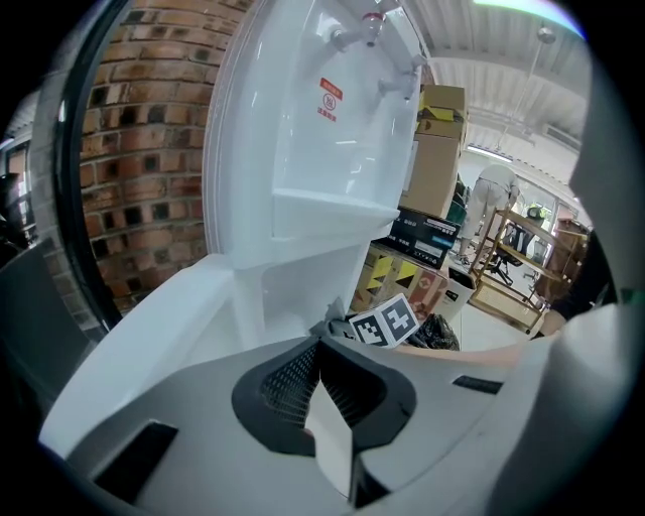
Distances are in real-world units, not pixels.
The Euclidean distance from the spot at (271, 255) to the spot at (428, 181) measures 448 millimeters.
The spot at (321, 151) appears at a camera distance of 152 millimeters.
The range from the camera to the spot at (271, 255) is 124 millimeters.
